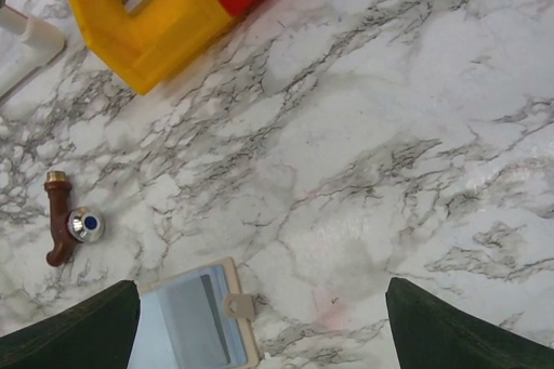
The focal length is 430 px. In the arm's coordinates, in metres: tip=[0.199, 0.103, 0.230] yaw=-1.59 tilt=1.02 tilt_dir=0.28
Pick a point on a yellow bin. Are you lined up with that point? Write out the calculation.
Yellow bin: at (175, 27)
Going straight down, the gripper lands at: (387, 277)
Gap right in the picture ≈ -0.173 m
Gap up in the picture ≈ 0.230 m
Picture right, in the arm's axes = (cos(yaw), sin(yaw)) = (cos(-1.59), sin(-1.59)) = (-0.019, -1.000)
Picture up, in the arm's axes = (-sin(yaw), cos(yaw)) = (1.000, -0.019)
Move = gap right · picture right + gap up · picture up = -0.173 · (-0.019, -1.000) + 0.230 · (1.000, -0.019) = (0.233, 0.169) m
New position = tip + move = (0.199, 0.103) + (0.233, 0.169) = (0.432, 0.272) m
Length of the move = √(0.233² + 0.169²) = 0.288 m
Lined up (within 0.02 m)? 0.288 ≥ 0.02, so no
